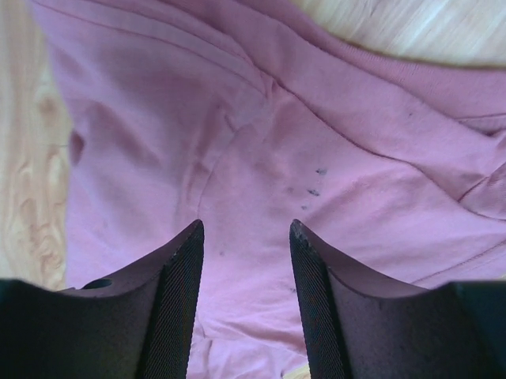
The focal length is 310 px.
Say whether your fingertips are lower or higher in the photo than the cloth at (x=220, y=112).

Lower.

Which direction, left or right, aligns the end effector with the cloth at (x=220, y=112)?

Left.

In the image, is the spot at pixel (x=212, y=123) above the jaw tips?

Yes.

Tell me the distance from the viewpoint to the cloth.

~0.143 m.

